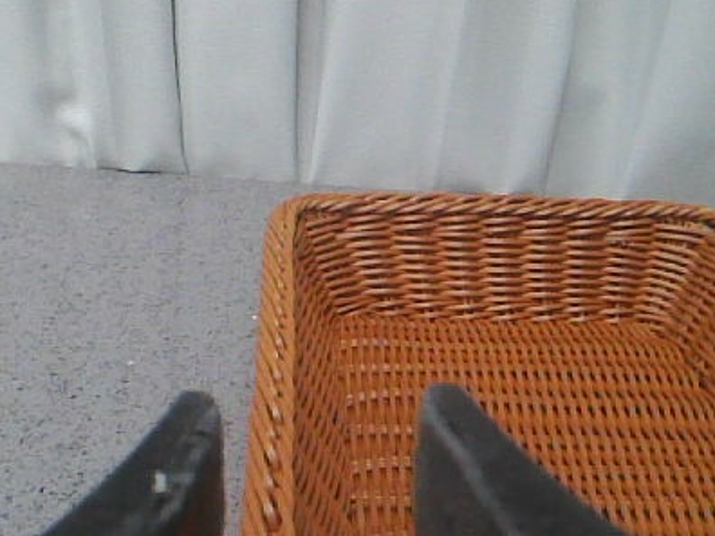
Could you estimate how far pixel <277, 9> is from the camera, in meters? 0.575 m
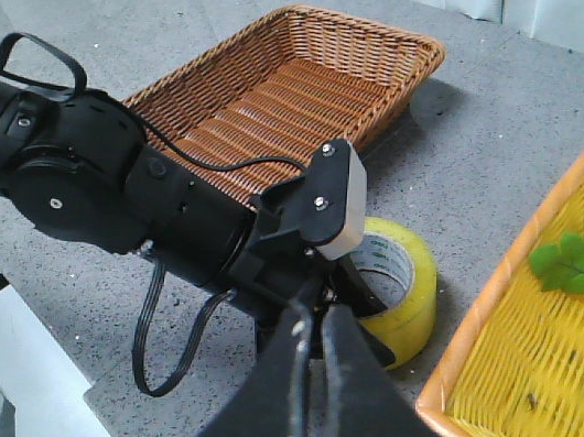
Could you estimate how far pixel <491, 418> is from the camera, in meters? 0.329 m
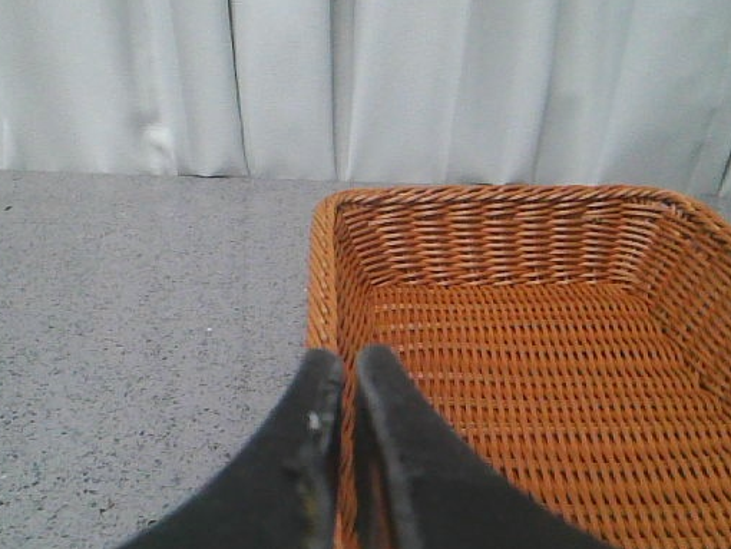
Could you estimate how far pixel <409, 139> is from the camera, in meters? 0.621 m
